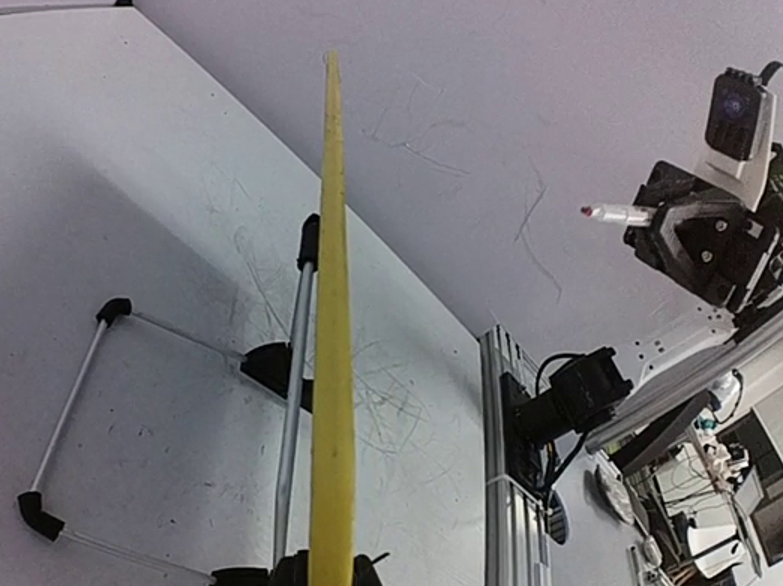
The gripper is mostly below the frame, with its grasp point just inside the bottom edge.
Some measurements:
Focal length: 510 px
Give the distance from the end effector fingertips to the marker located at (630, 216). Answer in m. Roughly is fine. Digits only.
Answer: 0.21
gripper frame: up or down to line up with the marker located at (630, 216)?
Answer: up
